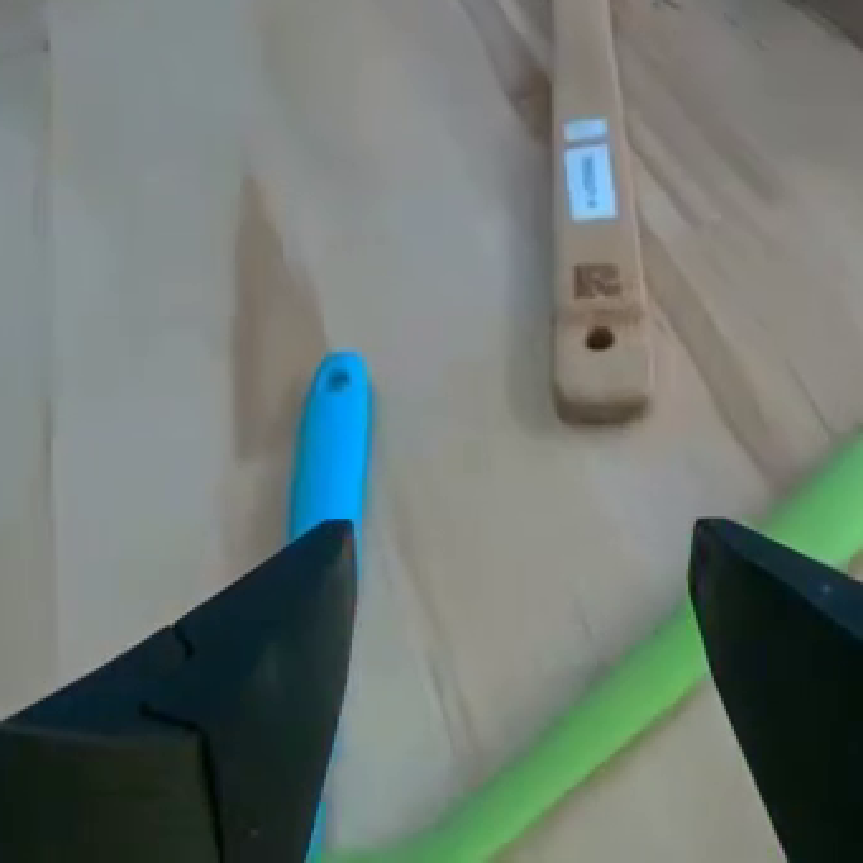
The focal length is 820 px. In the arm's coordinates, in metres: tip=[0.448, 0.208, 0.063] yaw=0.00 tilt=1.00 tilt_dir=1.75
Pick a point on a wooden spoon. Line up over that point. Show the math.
Wooden spoon: at (588, 193)
Where the gripper would land: (598, 684)
Offset right in the image ≈ 0.010 m
Offset up in the image ≈ 0.133 m
Image right, in the arm's axes = (cos(yaw), sin(yaw)) = (cos(0.00), sin(0.00)) = (1.000, 0.000)
Image up, in the arm's axes = (-sin(yaw), cos(yaw)) = (0.000, 1.000)
Move = offset right · image right + offset up · image up = 0.010 · (1.000, 0.000) + 0.133 · (0.000, 1.000) = (0.010, 0.133) m
Target = tip + move = (0.448, 0.208) + (0.010, 0.133) = (0.458, 0.341) m
Distance to move = √(0.010² + 0.133²) = 0.133 m
Already lined up (within 0.02 m)? 0.133 ≥ 0.02, so no
